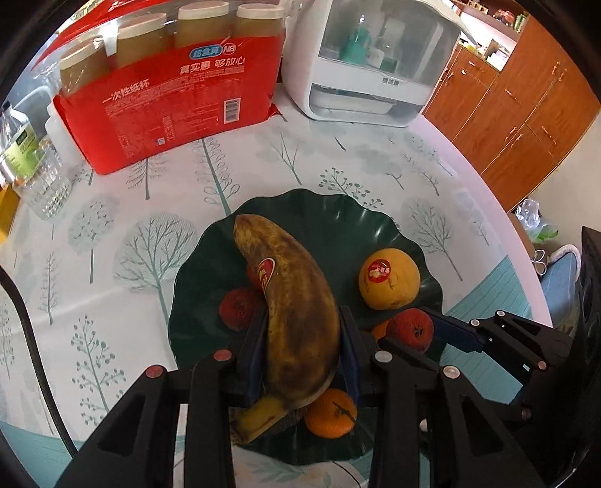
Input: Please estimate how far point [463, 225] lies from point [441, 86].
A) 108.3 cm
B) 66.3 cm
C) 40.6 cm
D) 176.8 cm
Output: D) 176.8 cm
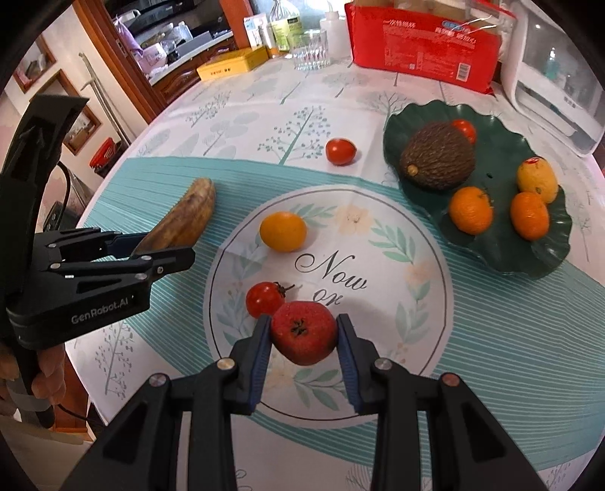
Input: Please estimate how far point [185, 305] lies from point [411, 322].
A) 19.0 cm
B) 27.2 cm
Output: A) 19.0 cm
